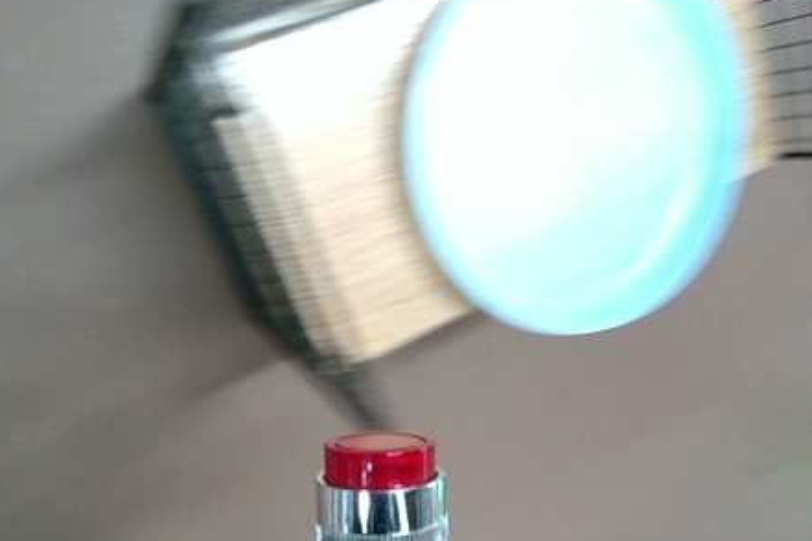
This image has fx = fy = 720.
### How far back from the lens is the red button? I need it in inches. Round it.
5 inches

### Please estimate how far the red button located at <376, 462> lies from the plate located at <577, 98>. I need it in inches. Round it.
11 inches

### Say the depth of the plate. I need it in inches. Round it.
14 inches

